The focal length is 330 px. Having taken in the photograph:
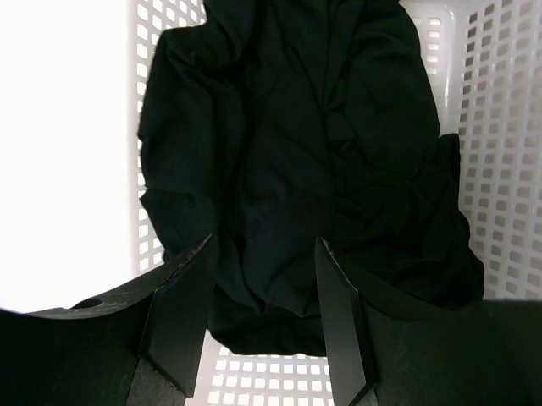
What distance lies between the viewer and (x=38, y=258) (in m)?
0.298

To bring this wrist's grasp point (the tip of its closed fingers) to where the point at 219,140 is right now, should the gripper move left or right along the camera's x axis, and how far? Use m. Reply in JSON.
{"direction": "left", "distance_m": 0.030}

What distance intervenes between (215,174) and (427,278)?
16.6 centimetres

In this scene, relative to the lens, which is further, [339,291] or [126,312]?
[339,291]

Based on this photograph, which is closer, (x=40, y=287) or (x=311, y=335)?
(x=311, y=335)

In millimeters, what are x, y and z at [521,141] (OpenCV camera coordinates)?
(152, -37, 206)

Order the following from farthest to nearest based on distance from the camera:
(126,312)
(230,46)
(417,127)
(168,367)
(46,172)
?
(46,172) > (417,127) > (230,46) > (168,367) > (126,312)

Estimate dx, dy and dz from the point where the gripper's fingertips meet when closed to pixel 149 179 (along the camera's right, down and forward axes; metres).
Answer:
(-0.067, -0.031, 0.038)

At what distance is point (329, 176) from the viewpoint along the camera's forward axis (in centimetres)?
23.0

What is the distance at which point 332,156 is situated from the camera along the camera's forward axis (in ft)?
0.780

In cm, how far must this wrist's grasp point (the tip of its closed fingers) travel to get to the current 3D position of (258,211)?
7.3

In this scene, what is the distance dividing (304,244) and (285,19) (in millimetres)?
154

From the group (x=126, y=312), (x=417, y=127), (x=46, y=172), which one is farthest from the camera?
(x=46, y=172)

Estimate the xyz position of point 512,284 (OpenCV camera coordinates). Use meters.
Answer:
(0.151, 0.054, 0.211)

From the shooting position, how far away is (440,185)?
0.786ft

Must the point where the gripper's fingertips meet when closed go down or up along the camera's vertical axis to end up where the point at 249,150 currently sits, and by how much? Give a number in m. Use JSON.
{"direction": "up", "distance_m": 0.052}

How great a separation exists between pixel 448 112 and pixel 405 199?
8.5cm

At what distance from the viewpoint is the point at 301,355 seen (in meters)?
0.266

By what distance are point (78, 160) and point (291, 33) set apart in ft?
0.682

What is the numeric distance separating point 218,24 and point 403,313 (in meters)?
0.206

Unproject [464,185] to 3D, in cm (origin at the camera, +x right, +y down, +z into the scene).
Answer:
(14.1, -1.1, 25.1)

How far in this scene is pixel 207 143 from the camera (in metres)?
0.189

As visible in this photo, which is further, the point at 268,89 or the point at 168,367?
the point at 268,89

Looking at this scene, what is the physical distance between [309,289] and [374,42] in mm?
179

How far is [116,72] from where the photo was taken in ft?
0.901

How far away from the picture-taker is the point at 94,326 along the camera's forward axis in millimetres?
52

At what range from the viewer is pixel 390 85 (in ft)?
0.786
